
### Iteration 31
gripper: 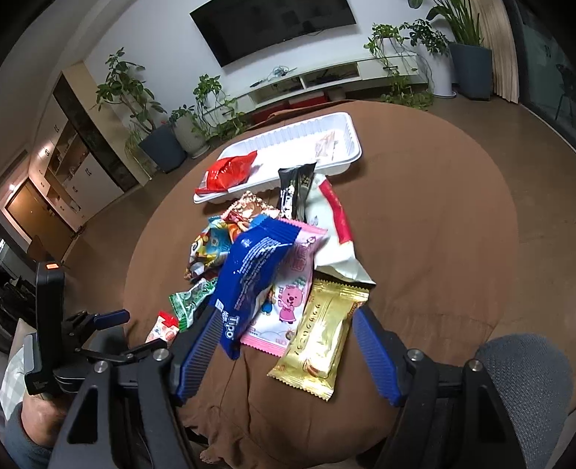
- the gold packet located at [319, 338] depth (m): 0.162
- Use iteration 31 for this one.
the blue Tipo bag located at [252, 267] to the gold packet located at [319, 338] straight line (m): 0.076

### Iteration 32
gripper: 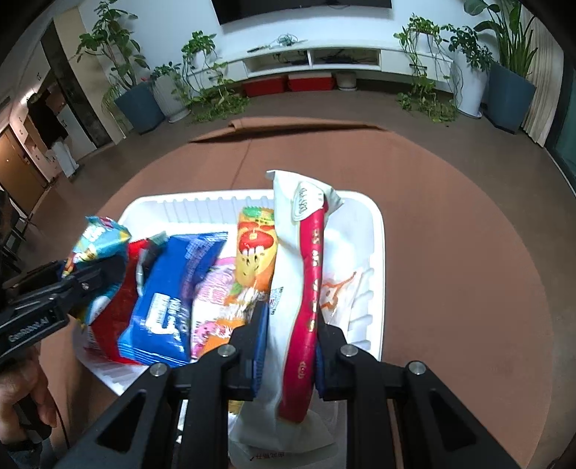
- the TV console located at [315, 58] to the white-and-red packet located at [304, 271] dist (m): 1.728

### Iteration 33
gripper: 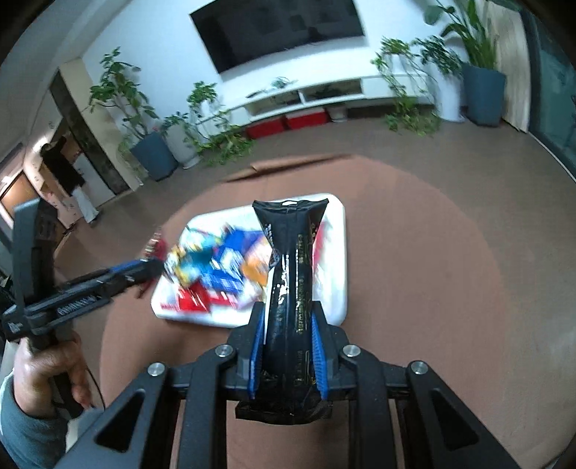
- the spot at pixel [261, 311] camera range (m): 0.100
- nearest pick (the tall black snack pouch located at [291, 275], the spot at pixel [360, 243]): tall black snack pouch located at [291, 275]
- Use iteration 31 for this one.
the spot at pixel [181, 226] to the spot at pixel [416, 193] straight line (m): 0.377
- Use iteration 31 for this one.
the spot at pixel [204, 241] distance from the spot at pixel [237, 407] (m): 0.177
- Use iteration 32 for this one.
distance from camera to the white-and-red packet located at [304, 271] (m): 0.096
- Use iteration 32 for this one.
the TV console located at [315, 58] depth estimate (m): 1.255
